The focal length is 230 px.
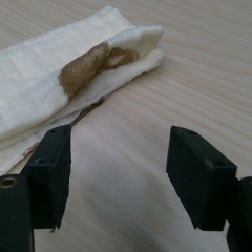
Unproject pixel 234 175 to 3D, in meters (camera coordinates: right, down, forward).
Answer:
(0.031, 0.015, 0.071)

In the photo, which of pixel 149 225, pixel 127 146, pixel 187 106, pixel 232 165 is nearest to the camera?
pixel 232 165

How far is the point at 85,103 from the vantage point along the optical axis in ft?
0.479

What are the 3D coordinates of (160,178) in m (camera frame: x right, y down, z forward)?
(0.018, 0.029, 0.126)

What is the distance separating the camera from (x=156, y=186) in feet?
0.406

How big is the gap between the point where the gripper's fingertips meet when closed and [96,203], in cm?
3.4

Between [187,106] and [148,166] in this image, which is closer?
[148,166]

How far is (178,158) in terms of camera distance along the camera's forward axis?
0.090 metres

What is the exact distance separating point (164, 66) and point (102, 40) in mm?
51

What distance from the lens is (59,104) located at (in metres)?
0.129

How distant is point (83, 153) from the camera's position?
12.9 cm

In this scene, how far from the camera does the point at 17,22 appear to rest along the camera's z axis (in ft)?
0.621

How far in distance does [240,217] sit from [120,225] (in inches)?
2.42

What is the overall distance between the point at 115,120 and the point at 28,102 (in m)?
0.053

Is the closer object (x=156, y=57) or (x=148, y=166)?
(x=148, y=166)

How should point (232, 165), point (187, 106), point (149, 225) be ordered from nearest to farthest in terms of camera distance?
point (232, 165)
point (149, 225)
point (187, 106)

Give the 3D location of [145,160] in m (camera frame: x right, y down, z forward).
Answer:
(0.011, 0.019, 0.131)

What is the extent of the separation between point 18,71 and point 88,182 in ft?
0.296

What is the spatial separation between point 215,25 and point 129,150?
0.146m

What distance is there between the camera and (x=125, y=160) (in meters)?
0.130

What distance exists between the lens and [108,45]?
138 millimetres

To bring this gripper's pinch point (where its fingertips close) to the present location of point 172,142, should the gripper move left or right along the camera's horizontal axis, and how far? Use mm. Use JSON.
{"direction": "right", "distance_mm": 24}

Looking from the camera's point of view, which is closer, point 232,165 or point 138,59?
point 232,165

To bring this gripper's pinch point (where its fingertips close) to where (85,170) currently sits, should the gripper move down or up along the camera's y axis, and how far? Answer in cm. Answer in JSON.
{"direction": "down", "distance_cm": 1.8}

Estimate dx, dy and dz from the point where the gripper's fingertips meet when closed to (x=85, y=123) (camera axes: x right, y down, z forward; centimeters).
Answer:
(-2.0, -0.8, 2.8)

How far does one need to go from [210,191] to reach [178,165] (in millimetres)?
19

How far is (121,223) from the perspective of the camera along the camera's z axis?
112 millimetres
